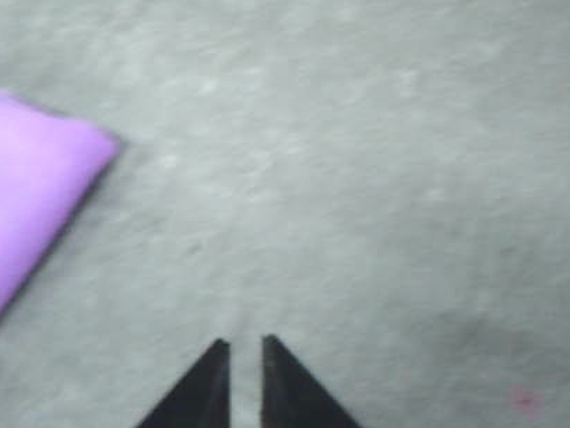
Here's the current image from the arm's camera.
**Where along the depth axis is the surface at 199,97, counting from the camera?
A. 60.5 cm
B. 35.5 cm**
B

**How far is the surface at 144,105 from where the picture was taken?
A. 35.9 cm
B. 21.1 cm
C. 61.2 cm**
A

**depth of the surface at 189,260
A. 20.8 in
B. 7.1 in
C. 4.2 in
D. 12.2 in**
D

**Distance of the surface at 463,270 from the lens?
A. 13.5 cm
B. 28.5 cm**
B

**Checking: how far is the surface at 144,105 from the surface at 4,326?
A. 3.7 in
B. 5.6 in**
B

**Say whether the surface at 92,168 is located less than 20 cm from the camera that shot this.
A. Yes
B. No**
B

